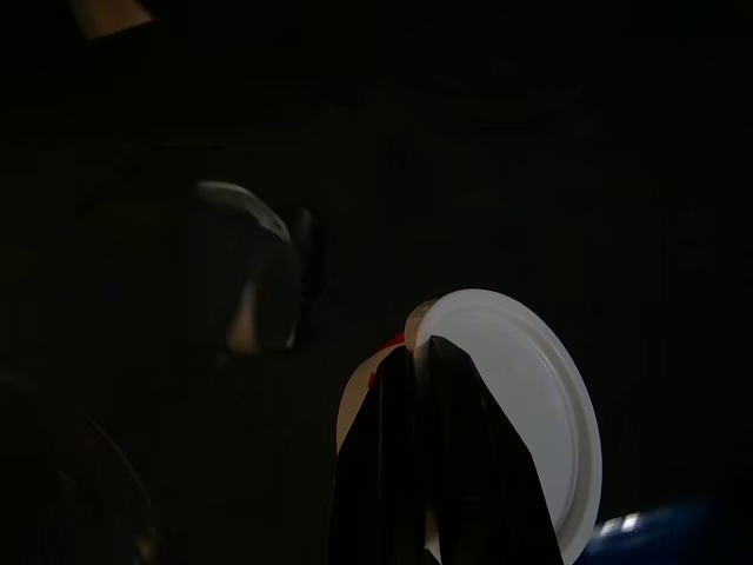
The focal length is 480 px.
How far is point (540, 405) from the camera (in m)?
0.132
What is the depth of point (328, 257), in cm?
61.7
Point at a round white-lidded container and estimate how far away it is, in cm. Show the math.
Pixel: (528, 413)
Endpoints: (443, 298), (599, 500)
Apparent size = √((599 − 443)² + (500 − 298)²) = 255 px
Real size ≈ 6.9 cm
Distance from the camera = focal length × real size / apparent size = 480 × 6.9 / 255 = 13.0 cm
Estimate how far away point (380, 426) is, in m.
0.078
